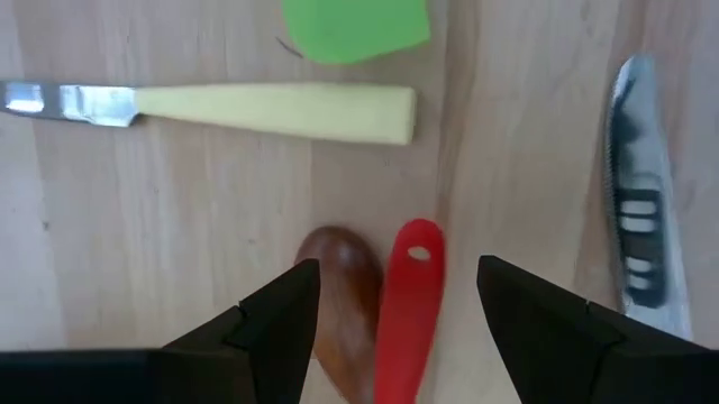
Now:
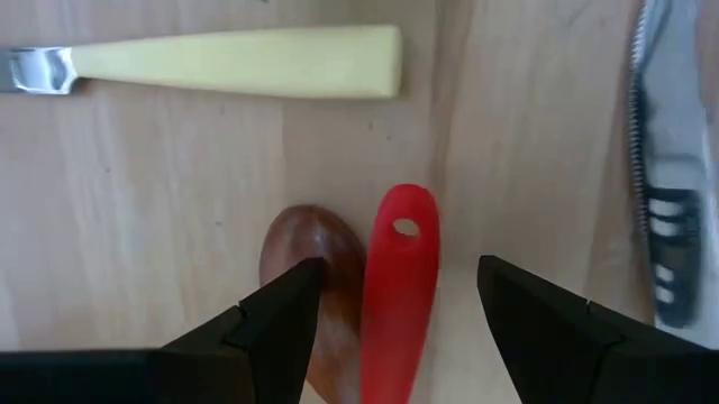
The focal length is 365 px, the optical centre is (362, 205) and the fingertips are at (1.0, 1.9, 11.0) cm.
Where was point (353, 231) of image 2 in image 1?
[372, 250]
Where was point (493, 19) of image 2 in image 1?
[493, 82]
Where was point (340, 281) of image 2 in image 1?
[360, 294]
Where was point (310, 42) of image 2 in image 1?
[339, 97]
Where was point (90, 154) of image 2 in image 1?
[141, 177]
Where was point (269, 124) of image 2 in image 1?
[299, 158]
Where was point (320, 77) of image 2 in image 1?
[347, 126]
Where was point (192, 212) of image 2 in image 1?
[229, 231]
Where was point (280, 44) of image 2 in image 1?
[313, 97]
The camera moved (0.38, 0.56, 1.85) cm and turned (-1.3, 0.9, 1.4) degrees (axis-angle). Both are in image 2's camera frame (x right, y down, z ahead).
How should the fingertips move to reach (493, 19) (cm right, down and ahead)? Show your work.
In image 1: (493, 82)
Lens distortion: small
Corrected for the turn = (493, 82) rotated by (1.3, -0.9, -1.4) degrees = (484, 70)
Parallax in y = 70 - 19 = 51 px
Pixels from centre = 70 - 205 = -135 px
Depth = (focal length * move down - pixels from centre * move ahead) / parallax = (365 * 0.56 - (-135) * 1.85) / 51 = (204.4 - (-249.75)) / 51 = 454.15 / 51 = 8.9 cm
Right of the camera = (x - centre x) * depth / focal length = (493 - 362) * 8.9 / 365 = 3.2 cm
Down from the camera = (y - centre y) * depth / focal length = (19 - 205) * 8.9 / 365 = -4.5 cm
From the fingertips = (right, down, depth) - fingertips = (3.2, -4.5, 8.9) - (1.0, 1.9, 11.0) = (2.2, -6.4, -2.1) cm
If I closed now, would that point be between the fingertips? no
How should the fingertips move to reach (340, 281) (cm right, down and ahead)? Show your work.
In image 1: (360, 294)
Lens distortion: small
Corrected for the turn = (360, 294) rotated by (1.3, -0.9, -1.4) degrees = (356, 285)
Parallax in x = 356 - 340 = 16 px
Pixels from centre = 356 - 362 = -6 px
Depth = (focal length * move right - pixels from centre * move ahead) / parallax = (365 * 0.38 - (-6) * 1.85) / 16 = (138.7 - (-11.1)) / 16 = 149.8 / 16 = 9.4 cm
Right of the camera = (x - centre x) * depth / focal length = (340 - 362) * 9.4 / 365 = -0.6 cm
Down from the camera = (y - centre y) * depth / focal length = (281 - 205) * 9.4 / 365 = 2.0 cm
From the fingertips = (right, down, depth) - fingertips = (-0.6, 2.0, 9.4) - (1.0, 1.9, 11.0) = (-1.6, 0.1, -1.6) cm
If I closed now, would that point be between the fingertips? yes
